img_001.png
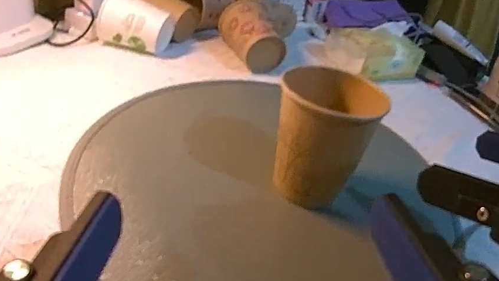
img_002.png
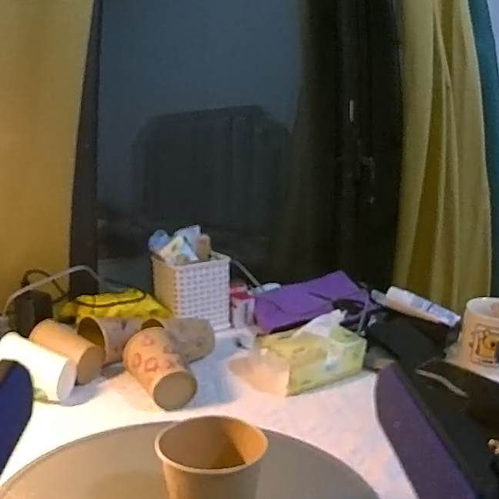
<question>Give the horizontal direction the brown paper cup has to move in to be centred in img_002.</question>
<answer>Right.</answer>
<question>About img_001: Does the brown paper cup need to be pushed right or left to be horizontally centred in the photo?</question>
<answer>Left.</answer>
